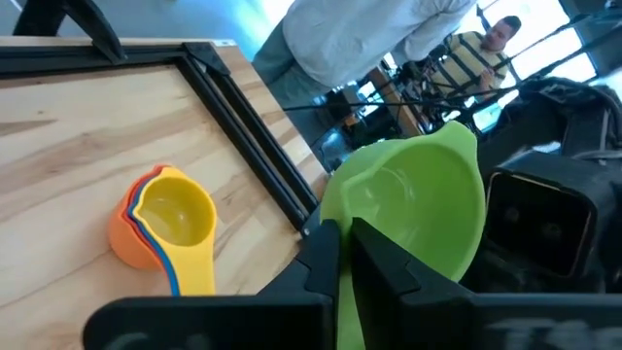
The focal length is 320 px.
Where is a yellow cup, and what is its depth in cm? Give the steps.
Position in the image: (175, 214)
Edge pixels: (154, 179), (213, 275)
Size in pixels = √((213 - 154)² + (275 - 179)²) = 113 px
True size ≈ 9.7 cm
Depth = focal length · true size / size in pixels = 320 · 9.7 / 113 = 27.5 cm
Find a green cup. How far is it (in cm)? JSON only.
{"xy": [418, 210], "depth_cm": 13.5}
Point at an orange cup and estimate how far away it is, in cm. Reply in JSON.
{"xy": [127, 233], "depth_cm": 24.4}
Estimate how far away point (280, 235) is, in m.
0.464
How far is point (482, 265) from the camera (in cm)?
17.5
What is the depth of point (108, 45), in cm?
33.7
